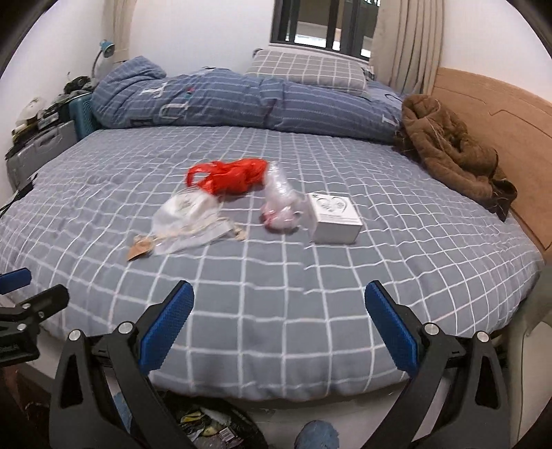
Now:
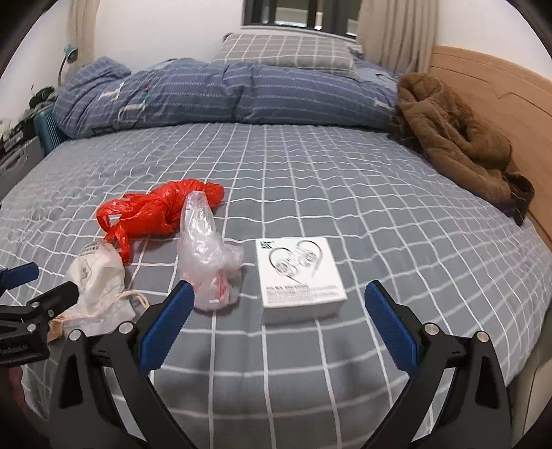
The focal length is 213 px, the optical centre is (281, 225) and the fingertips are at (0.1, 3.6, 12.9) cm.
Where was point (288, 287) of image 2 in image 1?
[329, 215]
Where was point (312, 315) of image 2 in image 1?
[341, 240]
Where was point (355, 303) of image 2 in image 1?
[367, 238]
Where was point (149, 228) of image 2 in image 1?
[232, 185]
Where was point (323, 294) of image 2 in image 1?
[349, 221]
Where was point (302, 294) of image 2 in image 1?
[338, 219]
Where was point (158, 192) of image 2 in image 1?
[239, 162]
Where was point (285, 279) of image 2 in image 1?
[327, 212]
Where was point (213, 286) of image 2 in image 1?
[288, 211]
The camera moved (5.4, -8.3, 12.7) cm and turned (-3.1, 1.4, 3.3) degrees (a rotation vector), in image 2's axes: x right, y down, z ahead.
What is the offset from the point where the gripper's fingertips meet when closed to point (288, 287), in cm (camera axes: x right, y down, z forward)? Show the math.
Match in image 1: (329, 215)
Lens distortion: small
Without the rotation = (329, 215) rotated by (3.1, -1.4, -3.3) degrees = (323, 201)
Parallax in y = 201 - 287 = -86 px
Pixels from centre = 201 - 225 = -24 px
Depth = (focal length * move down - pixels from centre * move ahead) / parallax = (213 * (-8.3) - (-24) * 12.7) / (-86) = (-1767.9 - (-304.8)) / (-86) = -1463.1 / (-86) = 17.0 cm
Right of the camera: about 0.6 cm
Down from the camera: about 5.1 cm
From the fingertips = (right, down, depth) - fingertips = (0.6, 5.1, 17.0) - (0.1, 3.6, 12.9) = (0.5, 1.5, 4.1) cm
Between the fingers? no
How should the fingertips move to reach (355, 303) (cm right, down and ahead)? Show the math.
Match in image 1: (367, 238)
Lens distortion: too large to triangulate
Depth by eye: about 19.4 cm
Right of the camera: about 7.4 cm
Down from the camera: about 7.8 cm
From the fingertips = (right, down, depth) - fingertips = (7.4, 7.8, 19.4) - (0.1, 3.6, 12.9) = (7.3, 4.2, 6.5) cm
Between the fingers? no
